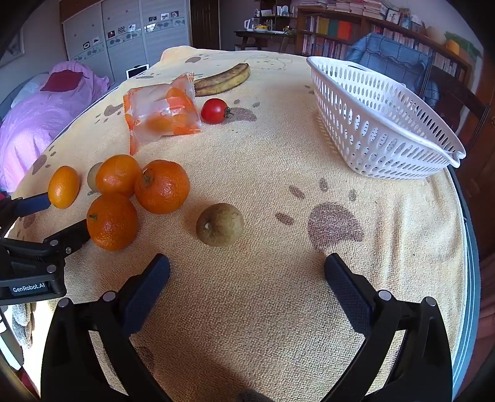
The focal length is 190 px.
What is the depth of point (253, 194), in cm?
14.2
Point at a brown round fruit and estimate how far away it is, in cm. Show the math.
Pixel: (220, 224)
Endpoints: (196, 224), (244, 224)
Apparent size = 244 − 196 = 48 px
True size ≈ 2.8 cm
Distance = focal length × true size / apparent size = 190 × 2.8 / 48 = 11.1 cm
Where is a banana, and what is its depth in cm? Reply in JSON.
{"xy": [227, 80], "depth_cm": 22.6}
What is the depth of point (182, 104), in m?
0.157
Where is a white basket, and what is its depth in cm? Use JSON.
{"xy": [385, 133], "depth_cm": 8.6}
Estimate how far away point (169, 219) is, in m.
0.129
